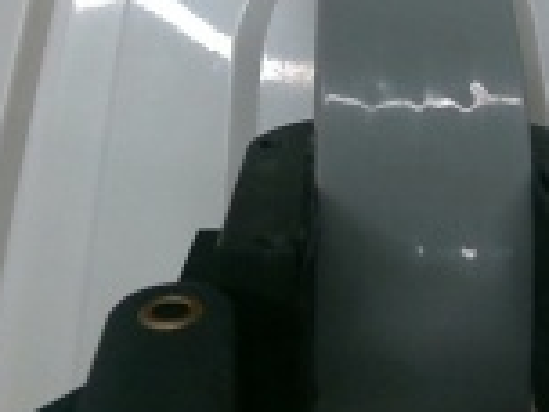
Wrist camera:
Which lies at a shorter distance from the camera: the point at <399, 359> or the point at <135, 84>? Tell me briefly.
the point at <399, 359>
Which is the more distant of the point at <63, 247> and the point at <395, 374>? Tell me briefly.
The point at <63, 247>, it's more distant.
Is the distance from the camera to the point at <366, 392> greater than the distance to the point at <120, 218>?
no
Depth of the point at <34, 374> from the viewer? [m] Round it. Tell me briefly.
I'd say 0.13 metres.
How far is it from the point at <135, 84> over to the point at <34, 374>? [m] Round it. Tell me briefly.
Looks like 0.06 metres.
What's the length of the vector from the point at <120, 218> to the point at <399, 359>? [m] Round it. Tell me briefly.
~0.07 metres
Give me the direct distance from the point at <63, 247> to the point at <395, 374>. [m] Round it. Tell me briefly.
0.07 metres or so.
